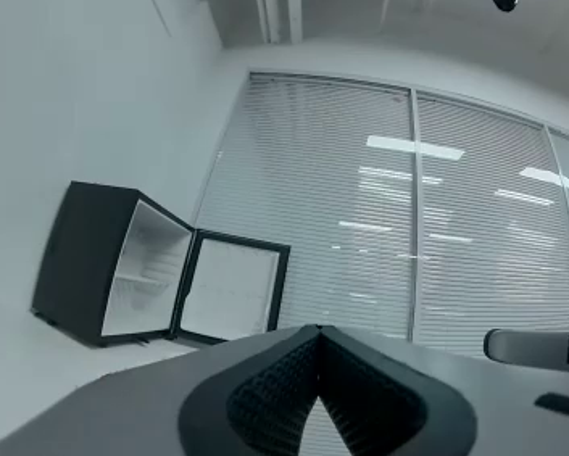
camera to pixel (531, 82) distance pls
~1.225 metres.

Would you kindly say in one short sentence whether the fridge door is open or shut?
The fridge door is open.

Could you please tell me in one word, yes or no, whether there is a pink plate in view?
No

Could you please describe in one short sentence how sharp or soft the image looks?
The image looks rather soft, with little fine detail.

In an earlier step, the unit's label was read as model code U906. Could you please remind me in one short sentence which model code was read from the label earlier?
The model code read earlier was U906.

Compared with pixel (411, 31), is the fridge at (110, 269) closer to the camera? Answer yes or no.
Yes.

